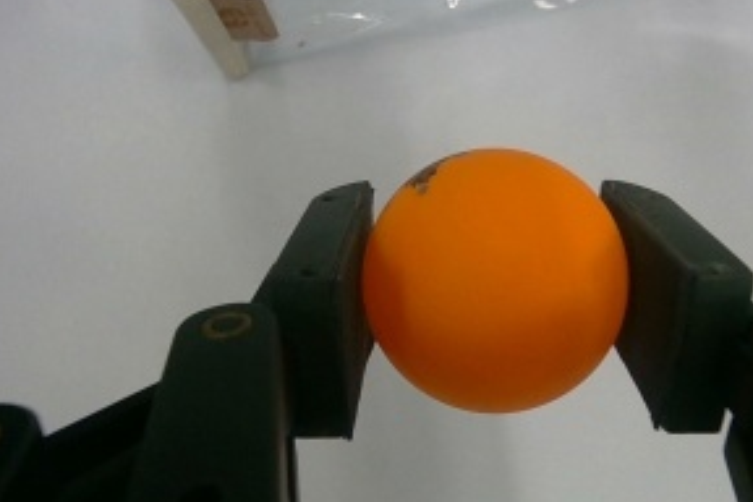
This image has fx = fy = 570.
The estimated width of the orange ball near [495, 265] is 4 cm.
Looking through the camera, the orange ball near [495, 265] is about 8 cm away.
